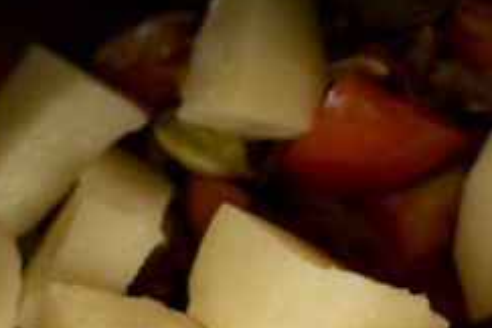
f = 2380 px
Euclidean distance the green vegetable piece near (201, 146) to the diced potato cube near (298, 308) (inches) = 2
